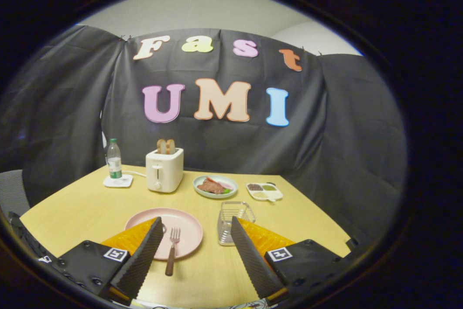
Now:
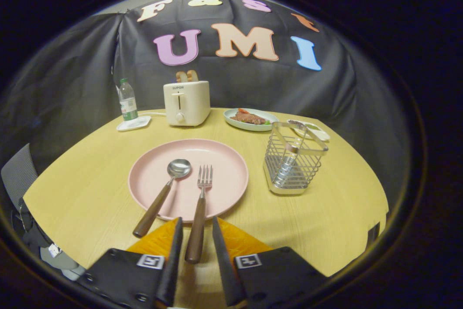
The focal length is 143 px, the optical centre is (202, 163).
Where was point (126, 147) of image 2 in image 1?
[114, 204]
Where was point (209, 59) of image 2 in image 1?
[188, 120]
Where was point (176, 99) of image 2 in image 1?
[155, 171]
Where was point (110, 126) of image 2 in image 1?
[96, 178]
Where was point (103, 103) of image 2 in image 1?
[90, 147]
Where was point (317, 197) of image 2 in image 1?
hidden
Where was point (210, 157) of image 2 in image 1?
[178, 221]
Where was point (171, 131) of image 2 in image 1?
[149, 195]
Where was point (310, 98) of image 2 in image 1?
[273, 157]
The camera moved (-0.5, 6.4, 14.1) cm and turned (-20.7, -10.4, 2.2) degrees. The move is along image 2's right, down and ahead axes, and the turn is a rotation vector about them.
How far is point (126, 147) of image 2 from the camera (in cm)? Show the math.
Match in image 1: (114, 204)
Lens distortion: too large to triangulate
Estimated depth ≈ 39.2 cm
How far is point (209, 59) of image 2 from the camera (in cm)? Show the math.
Match in image 1: (188, 120)
Lens distortion: too large to triangulate
Estimated depth ≈ 60.0 cm
